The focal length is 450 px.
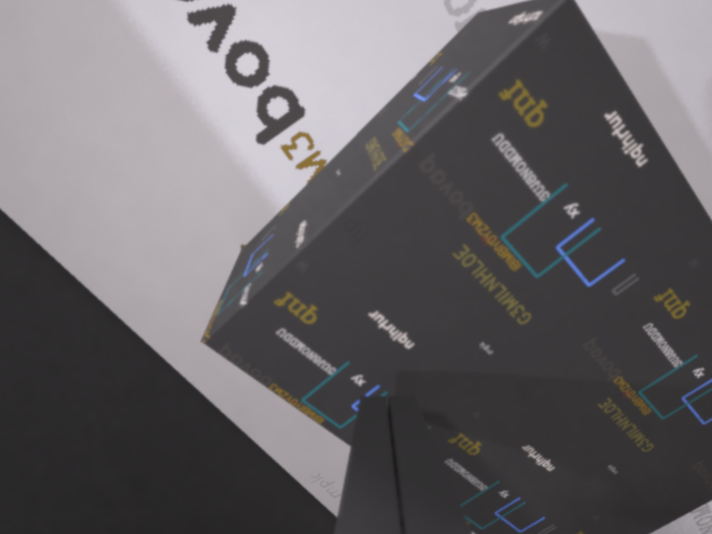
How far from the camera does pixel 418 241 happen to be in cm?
10.6

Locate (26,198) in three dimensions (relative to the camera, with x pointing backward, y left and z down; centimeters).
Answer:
(-15.7, 11.5, -2.4)

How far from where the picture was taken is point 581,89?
3.66 inches

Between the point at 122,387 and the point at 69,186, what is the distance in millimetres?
74

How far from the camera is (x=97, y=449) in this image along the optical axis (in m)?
0.143

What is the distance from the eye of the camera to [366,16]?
138mm

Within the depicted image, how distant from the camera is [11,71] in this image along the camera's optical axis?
140mm

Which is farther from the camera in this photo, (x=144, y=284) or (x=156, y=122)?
(x=144, y=284)

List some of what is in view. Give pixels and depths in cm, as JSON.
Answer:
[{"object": "box", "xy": [504, 286], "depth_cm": 11.3}]

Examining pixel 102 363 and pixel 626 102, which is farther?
pixel 102 363

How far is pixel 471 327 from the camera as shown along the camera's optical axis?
0.118 meters

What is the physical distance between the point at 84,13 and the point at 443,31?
0.357 ft

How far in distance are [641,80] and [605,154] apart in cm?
7.6

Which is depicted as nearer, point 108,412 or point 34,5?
point 34,5

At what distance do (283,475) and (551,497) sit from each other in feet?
0.417

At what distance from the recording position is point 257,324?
11.4 cm

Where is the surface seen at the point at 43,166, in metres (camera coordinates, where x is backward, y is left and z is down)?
(-0.153, 0.106, -0.034)

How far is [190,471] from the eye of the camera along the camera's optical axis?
0.563ft
